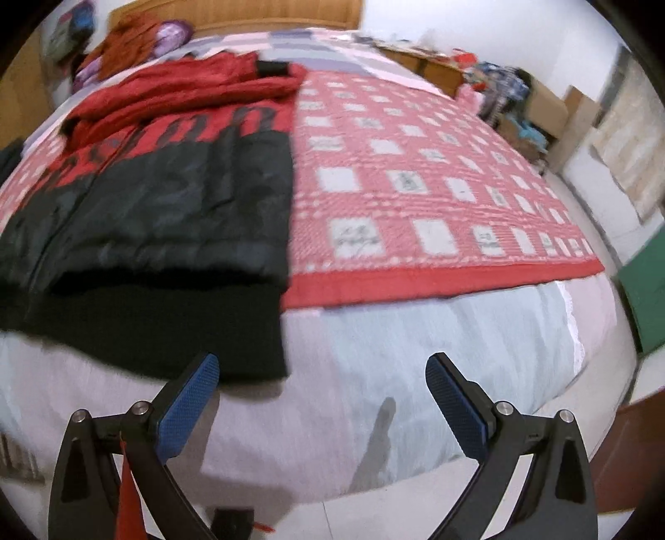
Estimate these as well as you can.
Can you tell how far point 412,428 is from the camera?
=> 13.0 centimeters
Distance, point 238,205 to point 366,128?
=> 24.8 centimeters
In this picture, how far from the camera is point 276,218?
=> 16.2 centimeters
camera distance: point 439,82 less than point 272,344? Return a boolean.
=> false
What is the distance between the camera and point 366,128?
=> 31.5 centimeters
